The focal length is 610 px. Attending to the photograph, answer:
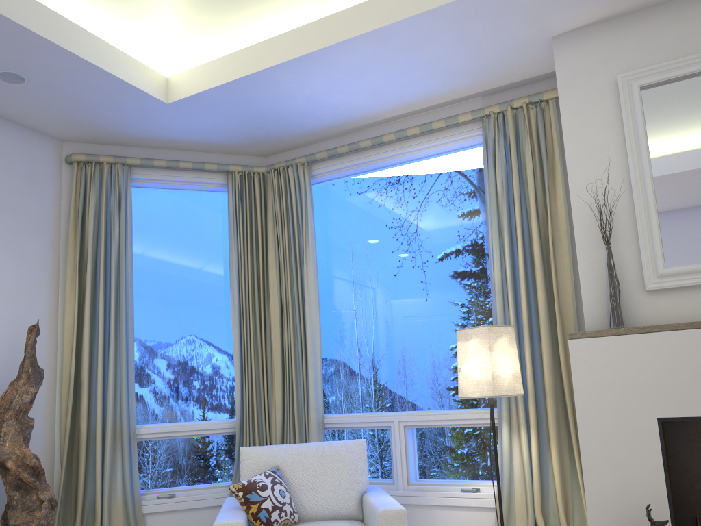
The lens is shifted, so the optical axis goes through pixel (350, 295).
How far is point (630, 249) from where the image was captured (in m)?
2.52

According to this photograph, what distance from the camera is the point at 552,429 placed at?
2.85 m

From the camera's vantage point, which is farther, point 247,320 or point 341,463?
point 247,320

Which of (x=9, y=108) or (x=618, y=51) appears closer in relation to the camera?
(x=618, y=51)

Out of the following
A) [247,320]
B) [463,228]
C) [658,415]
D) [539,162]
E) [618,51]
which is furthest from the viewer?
[247,320]

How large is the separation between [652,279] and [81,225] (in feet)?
9.75

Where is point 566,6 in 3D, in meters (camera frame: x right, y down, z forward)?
(0.91, -1.22, 2.57)

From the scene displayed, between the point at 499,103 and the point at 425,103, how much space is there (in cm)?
41

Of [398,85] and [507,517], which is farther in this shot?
[398,85]

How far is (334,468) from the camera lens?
2938 mm

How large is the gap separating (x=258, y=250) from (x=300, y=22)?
1406mm

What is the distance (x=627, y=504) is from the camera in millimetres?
2326

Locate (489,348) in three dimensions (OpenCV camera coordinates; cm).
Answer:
(62, 24, 268)

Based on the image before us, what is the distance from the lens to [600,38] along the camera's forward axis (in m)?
2.68

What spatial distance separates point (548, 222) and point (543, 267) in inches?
8.8

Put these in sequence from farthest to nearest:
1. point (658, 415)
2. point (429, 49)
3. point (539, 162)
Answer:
point (539, 162)
point (429, 49)
point (658, 415)

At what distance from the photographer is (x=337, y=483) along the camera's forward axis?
291 centimetres

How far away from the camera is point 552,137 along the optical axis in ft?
10.0

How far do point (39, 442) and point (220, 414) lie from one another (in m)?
0.98

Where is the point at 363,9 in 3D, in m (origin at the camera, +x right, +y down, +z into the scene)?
(0.06, -1.27, 2.70)

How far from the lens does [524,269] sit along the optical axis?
3006mm

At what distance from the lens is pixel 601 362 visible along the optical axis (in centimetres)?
243

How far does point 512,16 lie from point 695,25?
0.74m
